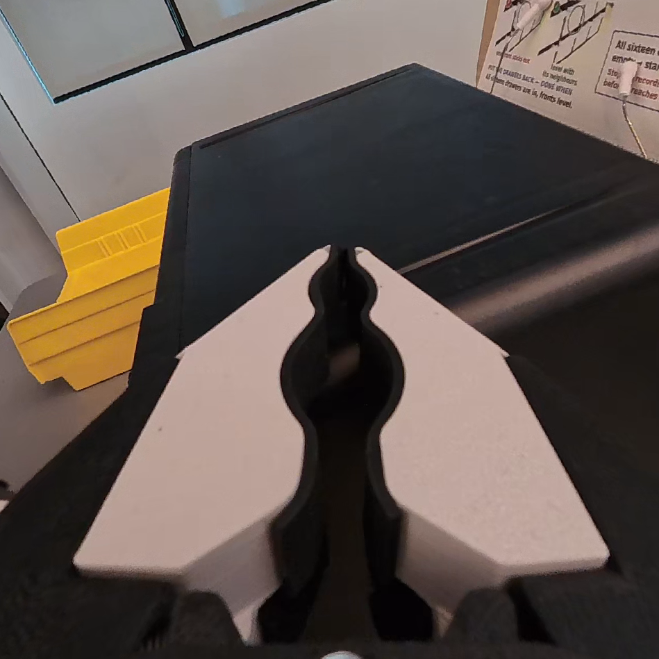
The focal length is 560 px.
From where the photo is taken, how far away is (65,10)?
254.1cm

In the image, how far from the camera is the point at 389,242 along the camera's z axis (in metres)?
0.166

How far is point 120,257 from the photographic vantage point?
0.705 meters

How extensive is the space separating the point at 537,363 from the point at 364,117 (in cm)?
17.8

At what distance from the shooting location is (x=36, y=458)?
0.514 meters

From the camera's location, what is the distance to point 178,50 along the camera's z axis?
8.924 ft

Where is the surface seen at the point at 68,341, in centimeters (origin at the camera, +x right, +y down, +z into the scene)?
(-24.4, 0.8, 54.0)

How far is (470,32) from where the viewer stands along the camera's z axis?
289.5 centimetres

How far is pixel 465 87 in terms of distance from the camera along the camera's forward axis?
0.264 m

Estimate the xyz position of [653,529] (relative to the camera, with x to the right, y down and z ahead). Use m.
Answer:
(0.040, 0.024, 0.068)

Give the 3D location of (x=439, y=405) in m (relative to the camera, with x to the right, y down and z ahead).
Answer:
(0.017, 0.011, 0.086)

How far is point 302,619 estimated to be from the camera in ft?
0.600

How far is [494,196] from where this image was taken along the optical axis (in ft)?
0.553
